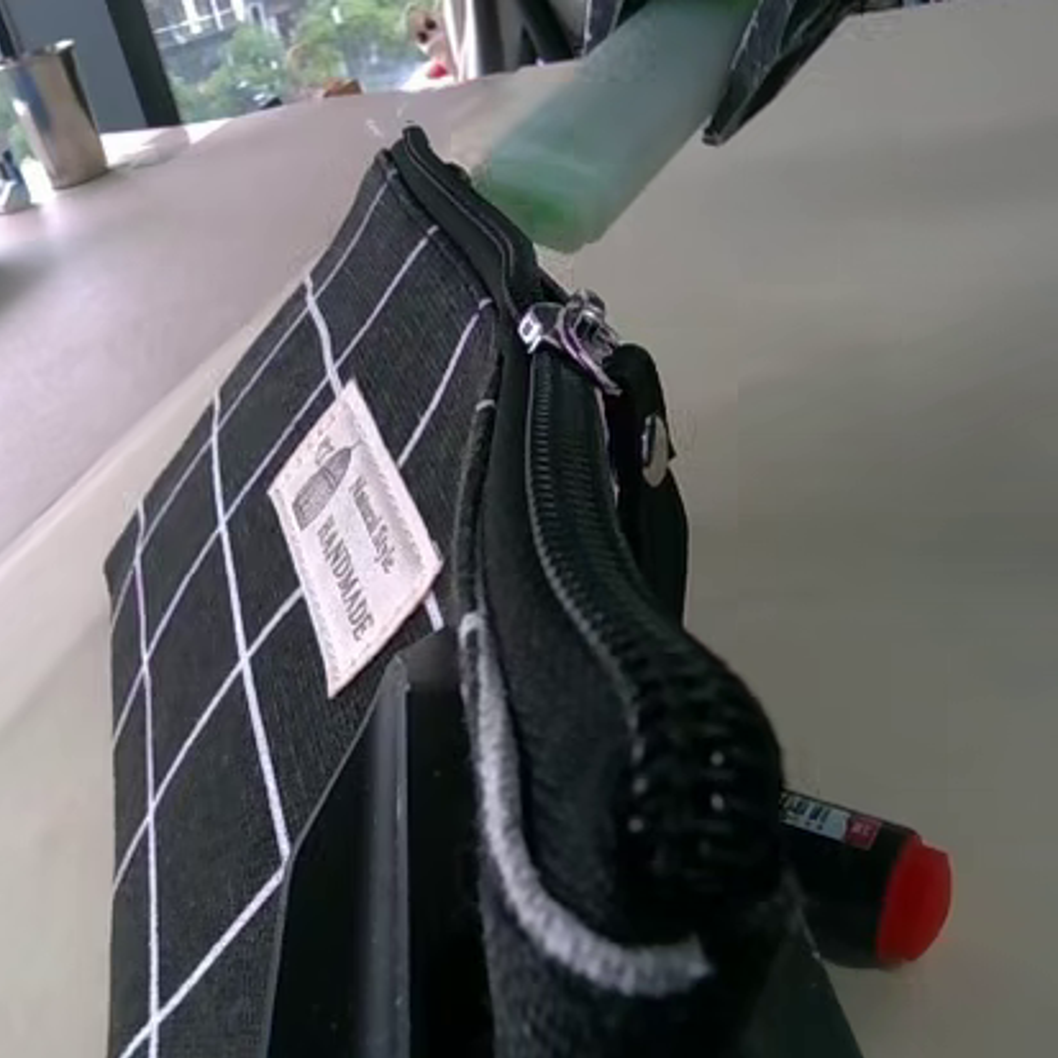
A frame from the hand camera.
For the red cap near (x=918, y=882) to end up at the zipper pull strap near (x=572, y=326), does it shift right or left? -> left
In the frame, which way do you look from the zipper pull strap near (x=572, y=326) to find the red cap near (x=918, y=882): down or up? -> down
